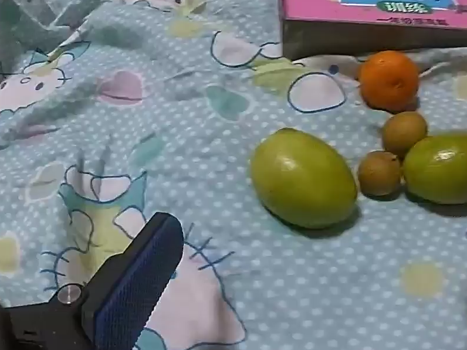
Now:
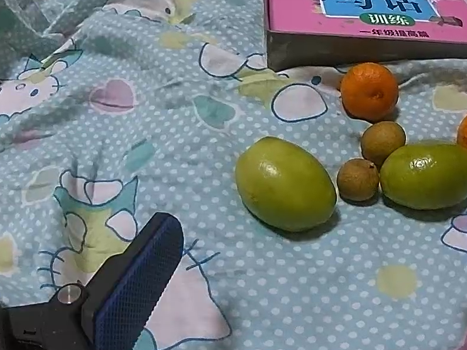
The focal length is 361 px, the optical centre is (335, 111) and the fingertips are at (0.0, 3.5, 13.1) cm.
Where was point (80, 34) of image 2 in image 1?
[86, 25]
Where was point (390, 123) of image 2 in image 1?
[411, 114]
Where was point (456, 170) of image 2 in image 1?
out of view
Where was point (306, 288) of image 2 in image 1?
[326, 288]
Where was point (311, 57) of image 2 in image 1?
[328, 45]
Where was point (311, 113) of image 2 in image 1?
[329, 103]
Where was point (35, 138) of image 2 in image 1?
[40, 133]
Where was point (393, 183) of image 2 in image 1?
[416, 176]
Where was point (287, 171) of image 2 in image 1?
[305, 164]
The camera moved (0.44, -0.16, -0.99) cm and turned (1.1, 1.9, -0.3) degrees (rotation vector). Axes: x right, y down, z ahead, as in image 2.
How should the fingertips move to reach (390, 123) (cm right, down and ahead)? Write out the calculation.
Match in image 1: (411, 114)
Lens distortion: small
With the camera's turn undone = (411, 114) rotated by (-1.1, -1.9, 0.3) degrees = (399, 121)
Shift in x = 399 − 390 = 9 px, too small to triangulate
Depth ≈ 21.4 cm
Right of the camera = (x − centre x) × depth ÷ focal length = (390 − 335) × 21.4 ÷ 361 = 3.3 cm
Down from the camera = (y − centre y) × depth ÷ focal length = (123 − 111) × 21.4 ÷ 361 = 0.7 cm
From the fingertips = (right, down, depth) − fingertips = (3.3, 0.7, 21.4) − (0.0, 3.5, 13.1) = (3.3, -2.8, 8.3) cm
If I closed now, would that point be between the fingertips? no
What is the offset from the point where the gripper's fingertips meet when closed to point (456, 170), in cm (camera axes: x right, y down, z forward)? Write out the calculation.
Match in image 1: out of view, so can't triangulate
Depth ≈ 18.1 cm
Right of the camera ≈ 6.3 cm
Down from the camera ≈ 3.1 cm
From the fingertips = (right, down, depth) − fingertips = (6.3, 3.1, 18.1) − (0.0, 3.5, 13.1) = (6.3, -0.4, 5.0) cm
If I closed now, would that point be between the fingertips? no
